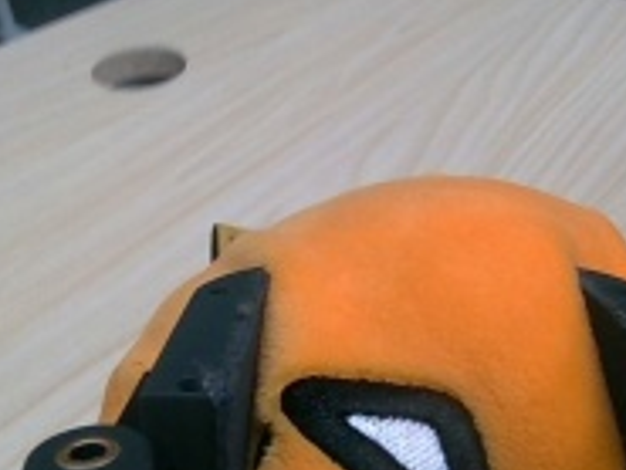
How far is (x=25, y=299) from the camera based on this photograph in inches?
10.55

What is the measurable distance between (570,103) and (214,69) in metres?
0.184

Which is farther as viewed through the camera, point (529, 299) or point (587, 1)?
point (587, 1)

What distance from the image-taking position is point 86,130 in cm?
35.5

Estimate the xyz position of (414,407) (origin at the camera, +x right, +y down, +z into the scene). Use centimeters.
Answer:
(1.2, 2.1, 8.8)

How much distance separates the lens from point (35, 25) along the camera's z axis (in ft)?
6.377

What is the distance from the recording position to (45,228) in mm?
299

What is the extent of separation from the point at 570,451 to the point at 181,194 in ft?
0.813

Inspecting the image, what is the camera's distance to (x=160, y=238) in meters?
0.291

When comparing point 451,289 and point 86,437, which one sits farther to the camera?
point 451,289

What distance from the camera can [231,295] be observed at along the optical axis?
0.094 m

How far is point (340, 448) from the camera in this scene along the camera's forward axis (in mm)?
85

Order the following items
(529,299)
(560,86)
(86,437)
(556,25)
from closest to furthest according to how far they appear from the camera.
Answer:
(86,437) < (529,299) < (560,86) < (556,25)

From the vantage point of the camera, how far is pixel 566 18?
0.433 m

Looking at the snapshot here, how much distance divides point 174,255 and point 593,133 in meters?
0.199

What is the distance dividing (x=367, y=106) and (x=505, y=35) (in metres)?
0.113

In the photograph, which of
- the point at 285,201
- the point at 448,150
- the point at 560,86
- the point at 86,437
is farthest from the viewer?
the point at 560,86

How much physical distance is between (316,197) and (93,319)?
10.3 cm

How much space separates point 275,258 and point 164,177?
0.718 feet

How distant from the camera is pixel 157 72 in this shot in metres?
0.396

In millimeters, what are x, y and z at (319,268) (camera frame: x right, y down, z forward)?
(1, 5, 108)

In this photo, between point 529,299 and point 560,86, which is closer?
point 529,299

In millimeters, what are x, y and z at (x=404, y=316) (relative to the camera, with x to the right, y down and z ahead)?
(12, 11, 96)
